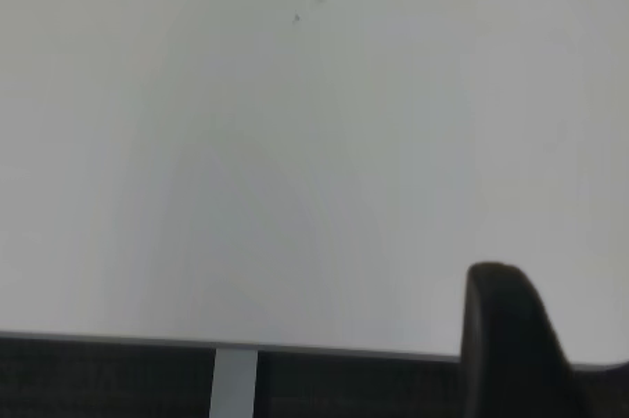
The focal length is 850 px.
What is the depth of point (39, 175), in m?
0.513
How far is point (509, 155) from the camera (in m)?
0.513
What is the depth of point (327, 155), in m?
0.515
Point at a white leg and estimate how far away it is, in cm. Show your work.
Location: (232, 410)
Endpoints: (211, 400), (252, 403)
Size in the image = sqrt((252 - 211)**2 + (403 - 400)**2) = 41 px
Physical size ~ 5.7 cm
Depth = focal length * physical size / size in the image = 850 * 5.7 / 41 = 118.2 cm
